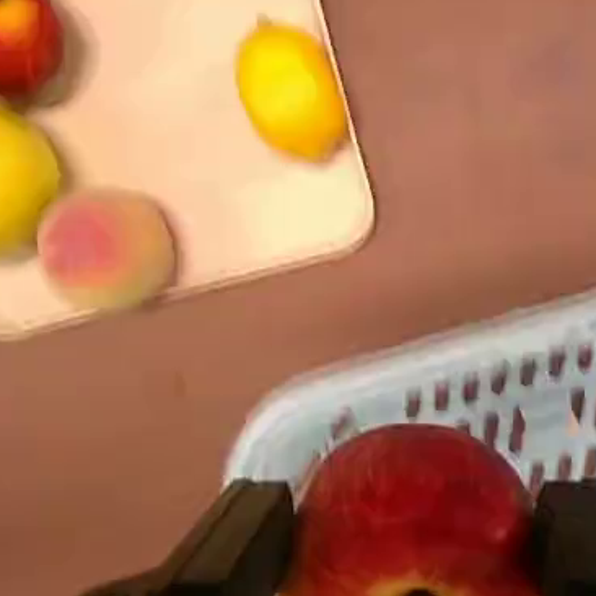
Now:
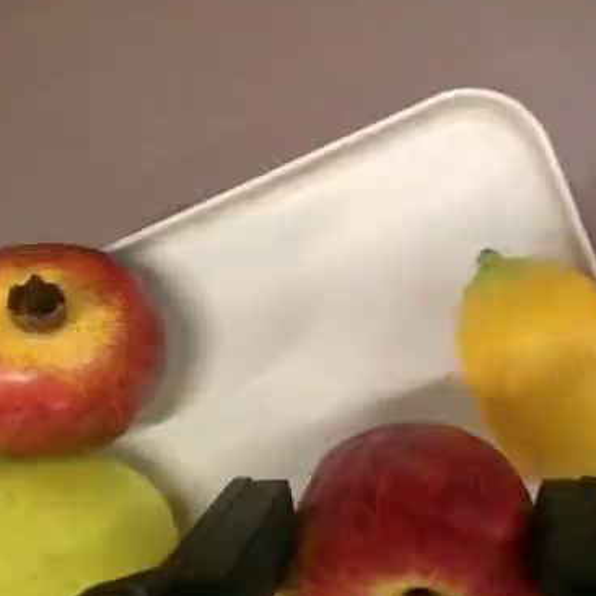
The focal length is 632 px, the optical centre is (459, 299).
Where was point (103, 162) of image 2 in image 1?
out of view
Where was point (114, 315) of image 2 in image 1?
[31, 9]
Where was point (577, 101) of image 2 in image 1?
out of view
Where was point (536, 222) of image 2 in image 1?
[300, 8]
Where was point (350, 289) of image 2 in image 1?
[185, 36]
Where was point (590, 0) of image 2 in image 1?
out of view
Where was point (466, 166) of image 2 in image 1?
out of view
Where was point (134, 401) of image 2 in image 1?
[40, 67]
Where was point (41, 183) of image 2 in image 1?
out of view
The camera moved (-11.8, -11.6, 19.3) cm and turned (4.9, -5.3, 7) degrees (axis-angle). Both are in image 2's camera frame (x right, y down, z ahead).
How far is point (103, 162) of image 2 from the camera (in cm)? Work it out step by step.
Same point in image 1: out of view, so can't triangulate
Depth ≈ 26.3 cm
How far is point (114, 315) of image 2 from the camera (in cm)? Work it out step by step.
Same point in image 1: (31, 9)
Lens distortion: small
Corrected for the turn = (31, 9) rotated by (-4.9, 5.3, -7) degrees = (97, 132)
Disparity in y = 132 − 315 = -183 px
Pixels from centre = 132 − 299 = -167 px
Depth = (focal length × move down − pixels from centre × move ahead) / disparity = (632 × (-11.6) − (-167) × 19.3) / (-183) = (-7331.2 − (-3223.1)) / (-183) = -4108.1 / (-183) = 22.4 cm
